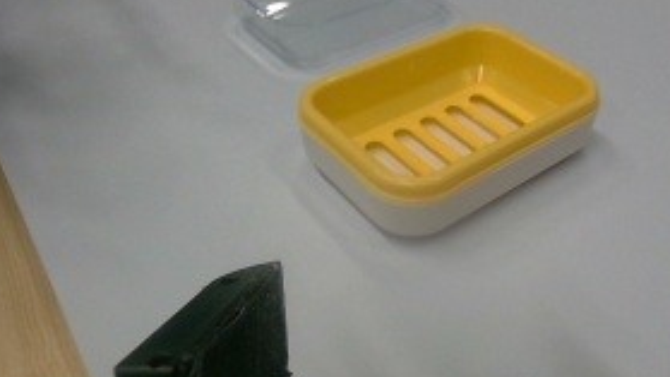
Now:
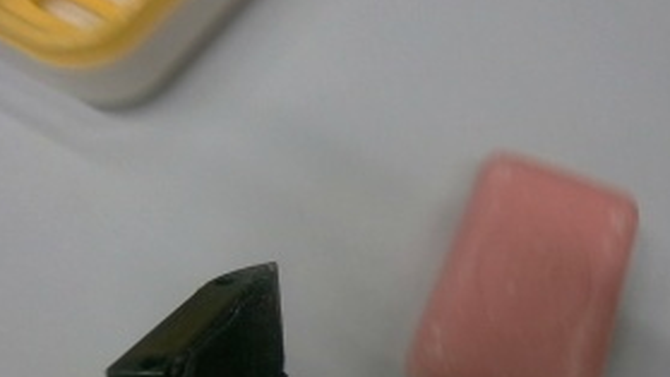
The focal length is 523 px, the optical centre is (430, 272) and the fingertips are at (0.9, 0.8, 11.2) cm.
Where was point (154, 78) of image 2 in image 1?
[443, 225]
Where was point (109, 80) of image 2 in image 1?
[409, 217]
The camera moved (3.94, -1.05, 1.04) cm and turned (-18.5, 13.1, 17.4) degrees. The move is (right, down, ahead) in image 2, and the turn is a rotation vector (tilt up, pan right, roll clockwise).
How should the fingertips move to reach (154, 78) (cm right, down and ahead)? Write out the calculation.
In image 1: (443, 225)
Lens distortion: small
Without the rotation = (443, 225) rotated by (18.5, -13.1, -17.4) degrees = (274, 59)
Shift in x = 274 - 154 = 120 px
Pixels from centre = 274 - 430 = -156 px
Depth = (focal length * move right - pixels from centre * move ahead) / shift = (523 * 3.94 - (-156) * 1.04) / 120 = (2060.62 - (-162.24)) / 120 = 2222.86 / 120 = 18.5 cm
Right of the camera = (x - centre x) * depth / focal length = (154 - 430) * 18.5 / 523 = -9.8 cm
Down from the camera = (y - centre y) * depth / focal length = (78 - 272) * 18.5 / 523 = -6.9 cm
Offset = (right, down, depth) - fingertips = (-9.8, -6.9, 18.5) - (0.9, 0.8, 11.2) = (-10.7, -7.7, 7.3) cm
Between the fingers? no
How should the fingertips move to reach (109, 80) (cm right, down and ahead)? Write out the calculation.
In image 1: (409, 217)
Lens distortion: small
Without the rotation = (409, 217) rotated by (18.5, -13.1, -17.4) degrees = (233, 60)
Shift in x = 233 - 109 = 124 px
Pixels from centre = 233 - 430 = -197 px
Depth = (focal length * move right - pixels from centre * move ahead) / shift = (523 * 3.94 - (-197) * 1.04) / 124 = (2060.62 - (-204.88)) / 124 = 2265.5 / 124 = 18.3 cm
Right of the camera ~ -11.4 cm
Down from the camera ~ -6.8 cm
Offset = (right, down, depth) - fingertips = (-11.4, -6.8, 18.3) - (0.9, 0.8, 11.2) = (-12.3, -7.6, 7.1) cm
Between the fingers? no
